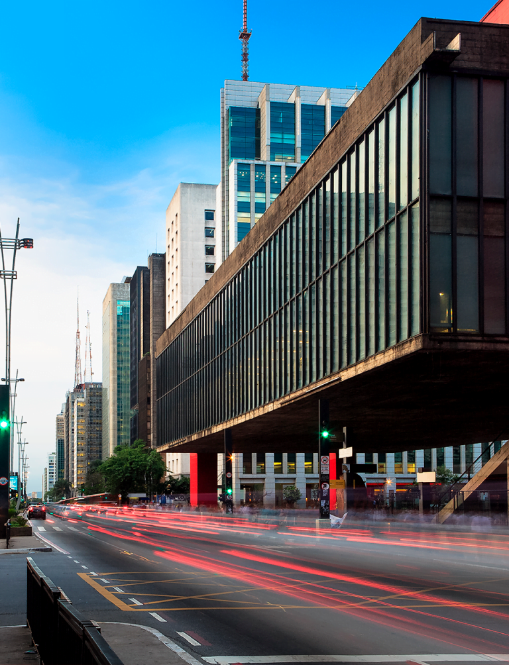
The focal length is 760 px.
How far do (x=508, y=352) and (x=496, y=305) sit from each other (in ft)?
6.14

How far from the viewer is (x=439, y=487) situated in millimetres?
50875

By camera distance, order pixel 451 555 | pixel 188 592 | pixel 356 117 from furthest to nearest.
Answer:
pixel 356 117 → pixel 451 555 → pixel 188 592

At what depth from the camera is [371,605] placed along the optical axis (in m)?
14.2

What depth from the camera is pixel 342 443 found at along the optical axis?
71875 millimetres

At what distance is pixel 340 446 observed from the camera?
75.3 m

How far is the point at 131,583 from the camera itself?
18562mm

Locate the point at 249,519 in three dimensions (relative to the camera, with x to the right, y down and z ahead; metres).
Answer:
(-0.35, 13.27, 53.66)

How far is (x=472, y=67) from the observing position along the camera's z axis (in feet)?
96.8

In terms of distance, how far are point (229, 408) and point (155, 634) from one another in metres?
46.6

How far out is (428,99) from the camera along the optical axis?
95.7ft

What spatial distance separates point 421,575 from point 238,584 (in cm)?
515

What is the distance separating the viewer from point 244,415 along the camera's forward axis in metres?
53.7

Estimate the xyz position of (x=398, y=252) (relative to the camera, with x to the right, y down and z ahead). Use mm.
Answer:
(5797, -3212, 30438)

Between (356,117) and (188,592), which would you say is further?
(356,117)

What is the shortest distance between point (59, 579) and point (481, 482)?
2661 cm

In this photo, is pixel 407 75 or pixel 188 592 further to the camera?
pixel 407 75

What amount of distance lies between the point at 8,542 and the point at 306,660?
2774 centimetres

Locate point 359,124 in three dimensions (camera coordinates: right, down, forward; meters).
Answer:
(4.86, -9.65, 35.03)

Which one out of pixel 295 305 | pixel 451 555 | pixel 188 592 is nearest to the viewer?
pixel 188 592

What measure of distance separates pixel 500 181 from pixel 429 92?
443 cm

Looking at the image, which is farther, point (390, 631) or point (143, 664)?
point (390, 631)

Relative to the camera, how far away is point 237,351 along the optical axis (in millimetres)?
56938
